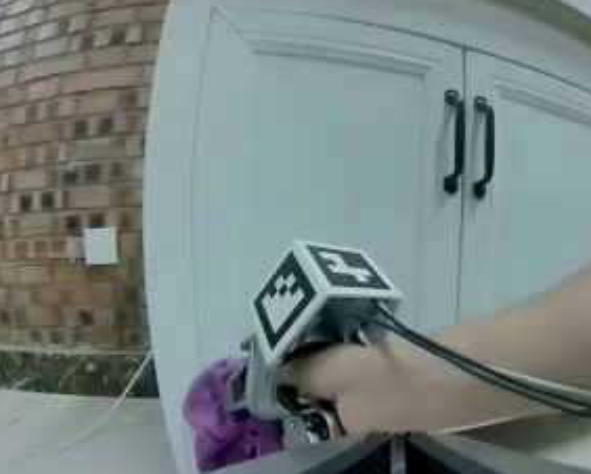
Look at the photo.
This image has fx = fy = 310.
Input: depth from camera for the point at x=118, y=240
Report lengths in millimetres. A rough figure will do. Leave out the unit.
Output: 799
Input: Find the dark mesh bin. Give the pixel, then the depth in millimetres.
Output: no dark mesh bin in view
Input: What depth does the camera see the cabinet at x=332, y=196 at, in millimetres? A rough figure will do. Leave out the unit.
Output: 330
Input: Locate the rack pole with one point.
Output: rack pole not found
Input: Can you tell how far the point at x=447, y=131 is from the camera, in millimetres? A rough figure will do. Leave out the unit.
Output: 326
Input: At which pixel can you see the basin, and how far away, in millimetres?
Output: basin not visible
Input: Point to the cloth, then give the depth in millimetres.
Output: x=225, y=414, 279 mm
